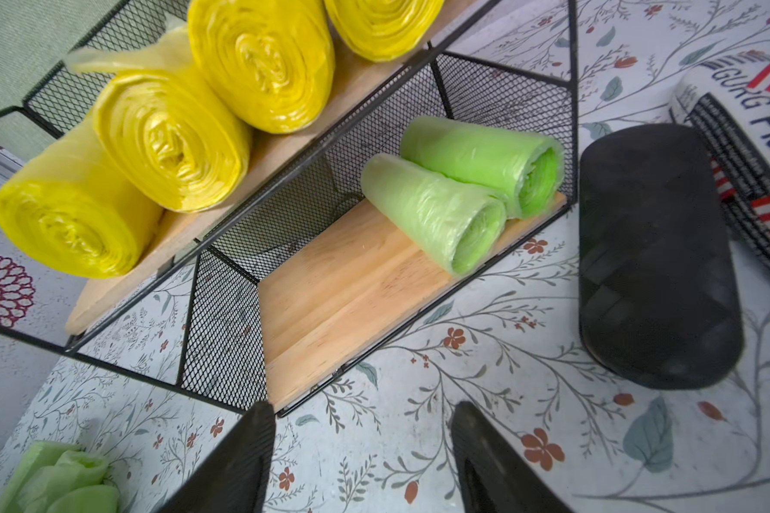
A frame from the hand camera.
What is the remaining forward travel for the fingers to reach the yellow roll @ <263, 47>? Tell me briefly. 2.2 inches from the fingertips.
pointing at the yellow roll @ <263, 47>: required horizontal and vertical move
Reply in plain English. 1.4 inches to the left and 4.0 inches up in the end effector's frame.
tool tip to the green roll @ <450, 215>, in tool frame
Reply in plain English. To get to the green roll @ <450, 215>: 2.4 inches to the right, 0.8 inches up and 5.1 inches forward.
